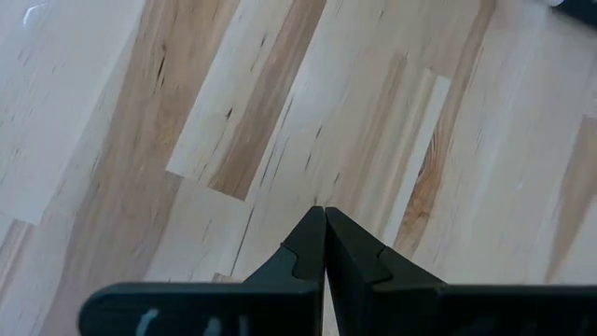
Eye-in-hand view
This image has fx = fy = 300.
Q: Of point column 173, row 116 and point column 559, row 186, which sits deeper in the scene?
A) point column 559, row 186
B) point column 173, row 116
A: A
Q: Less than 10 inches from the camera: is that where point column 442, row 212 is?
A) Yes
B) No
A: A
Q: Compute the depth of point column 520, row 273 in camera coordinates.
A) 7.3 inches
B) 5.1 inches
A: A
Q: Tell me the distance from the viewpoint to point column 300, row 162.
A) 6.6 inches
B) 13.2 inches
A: A
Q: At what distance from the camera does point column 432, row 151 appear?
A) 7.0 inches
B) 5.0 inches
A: A
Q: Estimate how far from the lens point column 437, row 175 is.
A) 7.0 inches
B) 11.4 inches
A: A
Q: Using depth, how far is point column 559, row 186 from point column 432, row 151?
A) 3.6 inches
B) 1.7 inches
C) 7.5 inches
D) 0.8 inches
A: A
